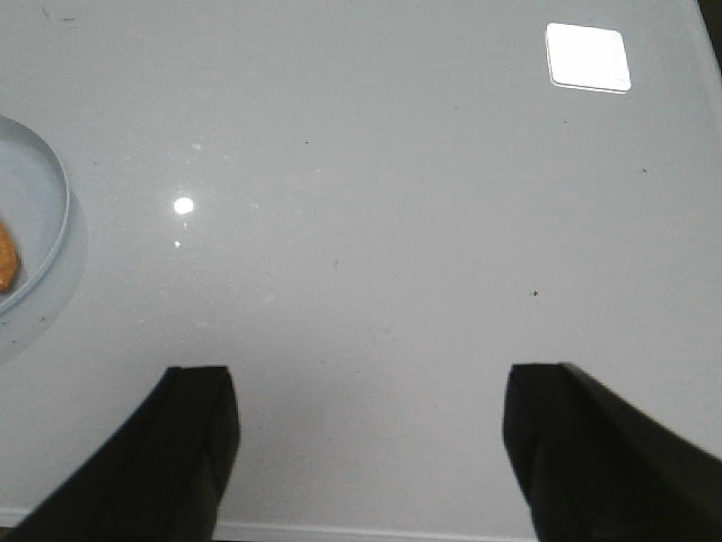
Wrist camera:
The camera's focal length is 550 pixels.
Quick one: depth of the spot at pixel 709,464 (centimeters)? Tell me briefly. That's 7.8 cm.
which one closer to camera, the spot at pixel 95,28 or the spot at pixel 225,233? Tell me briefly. Should be the spot at pixel 225,233.
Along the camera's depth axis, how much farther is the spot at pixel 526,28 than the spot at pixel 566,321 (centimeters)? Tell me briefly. 13.4 cm farther.
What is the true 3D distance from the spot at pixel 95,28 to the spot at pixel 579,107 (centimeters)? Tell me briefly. About 43.1 cm apart.
